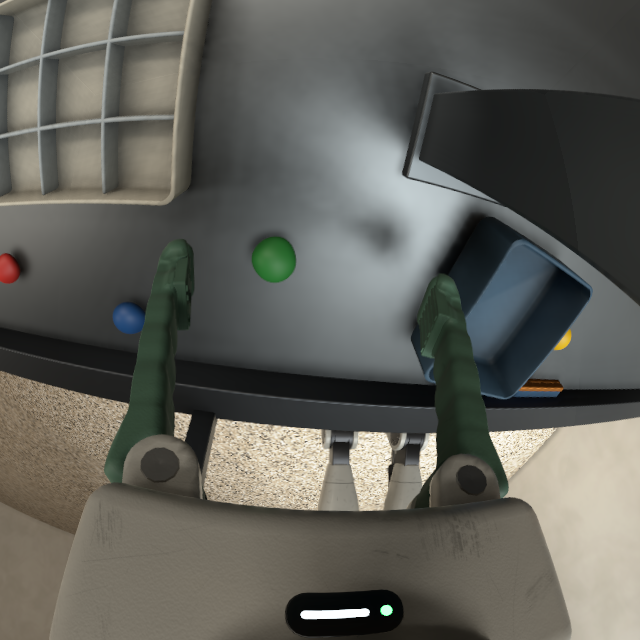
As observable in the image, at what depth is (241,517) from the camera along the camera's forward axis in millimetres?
50

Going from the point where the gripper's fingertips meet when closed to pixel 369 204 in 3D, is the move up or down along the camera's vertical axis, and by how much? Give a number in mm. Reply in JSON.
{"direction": "up", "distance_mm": 53}

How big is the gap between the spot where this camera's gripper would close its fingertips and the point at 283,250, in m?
0.043

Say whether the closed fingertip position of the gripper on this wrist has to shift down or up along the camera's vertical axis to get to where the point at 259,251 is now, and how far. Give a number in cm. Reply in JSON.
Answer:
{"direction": "up", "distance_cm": 2.2}

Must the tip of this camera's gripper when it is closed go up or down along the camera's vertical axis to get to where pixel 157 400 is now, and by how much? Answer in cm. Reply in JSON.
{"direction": "down", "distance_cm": 4.3}

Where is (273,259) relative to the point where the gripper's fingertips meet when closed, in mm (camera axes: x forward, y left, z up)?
(30, 25, 17)

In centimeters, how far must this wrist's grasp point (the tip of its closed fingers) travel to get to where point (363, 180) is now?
7.6

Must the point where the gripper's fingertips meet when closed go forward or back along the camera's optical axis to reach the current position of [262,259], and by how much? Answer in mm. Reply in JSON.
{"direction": "forward", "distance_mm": 30}

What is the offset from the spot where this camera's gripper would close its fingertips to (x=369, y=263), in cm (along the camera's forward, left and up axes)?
(5.3, -3.9, 1.8)

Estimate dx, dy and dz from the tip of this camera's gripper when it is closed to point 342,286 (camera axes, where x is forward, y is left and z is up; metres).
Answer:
(0.063, -0.021, 0.003)

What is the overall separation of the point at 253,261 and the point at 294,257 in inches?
1.05

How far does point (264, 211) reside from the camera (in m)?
0.204

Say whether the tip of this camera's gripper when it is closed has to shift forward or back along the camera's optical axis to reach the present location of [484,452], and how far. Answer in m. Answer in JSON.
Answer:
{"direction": "back", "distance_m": 0.091}

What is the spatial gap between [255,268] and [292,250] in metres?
0.027

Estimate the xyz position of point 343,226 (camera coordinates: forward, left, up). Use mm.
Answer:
(212, -15, 61)

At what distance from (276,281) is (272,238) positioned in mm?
28

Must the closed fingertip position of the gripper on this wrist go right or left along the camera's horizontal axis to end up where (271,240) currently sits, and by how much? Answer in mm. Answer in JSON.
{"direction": "left", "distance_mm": 26}

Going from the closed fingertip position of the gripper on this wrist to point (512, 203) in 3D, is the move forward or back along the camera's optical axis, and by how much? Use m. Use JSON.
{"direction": "back", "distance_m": 0.084}

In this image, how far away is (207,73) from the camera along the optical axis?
0.494 feet

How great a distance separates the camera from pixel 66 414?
1621 millimetres
